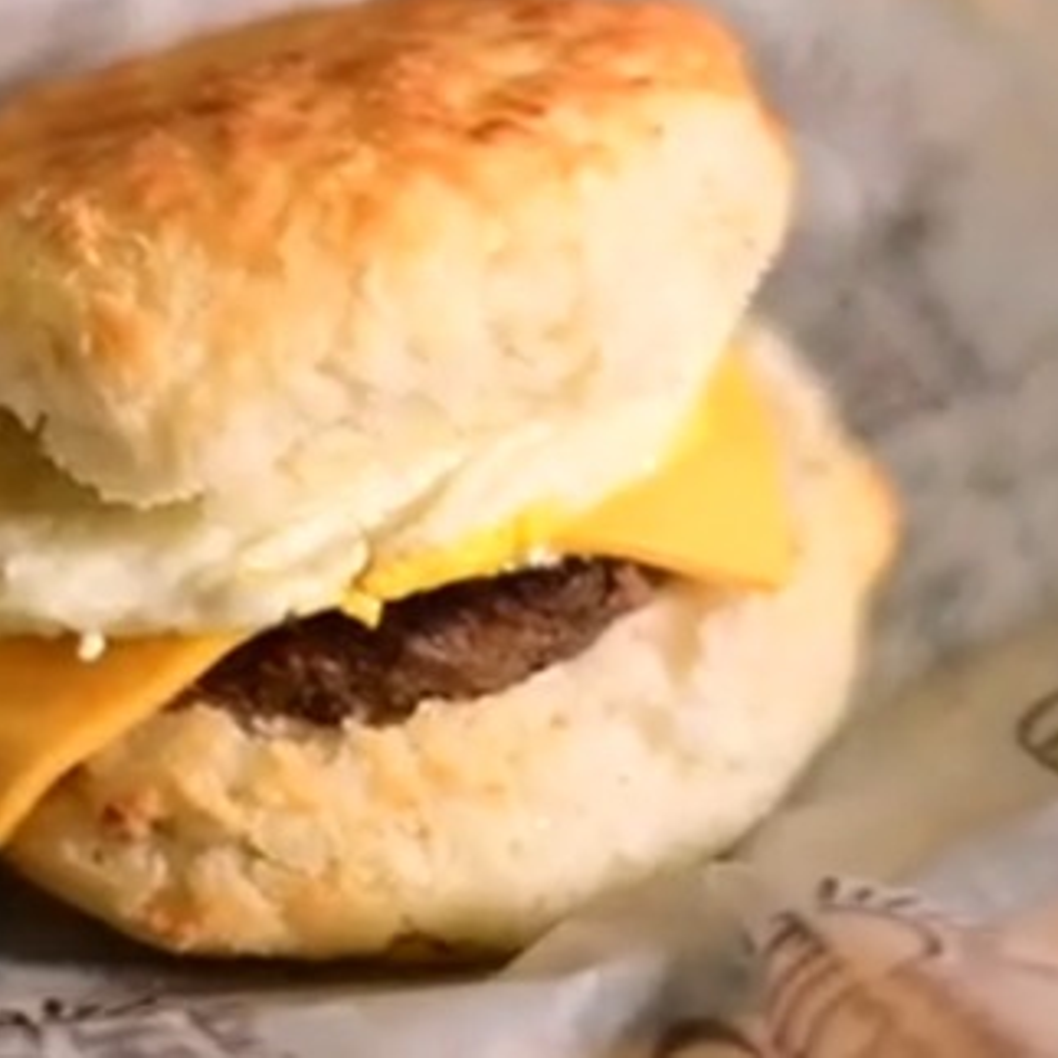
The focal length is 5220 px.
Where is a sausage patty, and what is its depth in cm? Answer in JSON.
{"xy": [427, 646], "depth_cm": 43.4}
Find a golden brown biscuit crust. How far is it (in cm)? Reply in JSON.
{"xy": [319, 244], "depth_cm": 41.8}
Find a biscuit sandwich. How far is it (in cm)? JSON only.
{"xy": [339, 476], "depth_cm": 42.3}
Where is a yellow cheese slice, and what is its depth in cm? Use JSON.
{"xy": [96, 702], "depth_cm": 43.1}
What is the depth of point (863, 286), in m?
0.527
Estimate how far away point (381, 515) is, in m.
0.427
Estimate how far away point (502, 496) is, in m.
0.429
